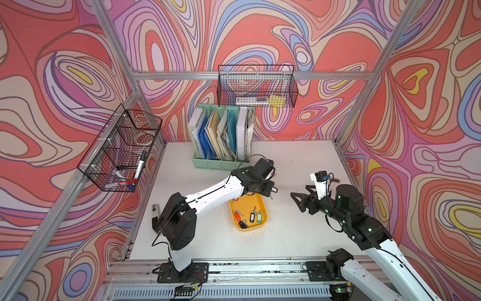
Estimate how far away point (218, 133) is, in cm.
94.1
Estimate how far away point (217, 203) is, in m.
0.518
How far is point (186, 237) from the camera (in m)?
0.472
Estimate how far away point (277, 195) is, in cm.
97.8
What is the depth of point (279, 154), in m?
1.159
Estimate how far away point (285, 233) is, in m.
0.863
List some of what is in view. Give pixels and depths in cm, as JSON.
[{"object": "documents and folders", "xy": [218, 134], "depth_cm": 94.4}]
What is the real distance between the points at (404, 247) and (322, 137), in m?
0.727
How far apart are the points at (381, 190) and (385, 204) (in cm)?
6.6
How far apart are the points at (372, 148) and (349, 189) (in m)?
0.553
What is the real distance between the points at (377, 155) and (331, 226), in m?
0.524
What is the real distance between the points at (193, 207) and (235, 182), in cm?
15.4
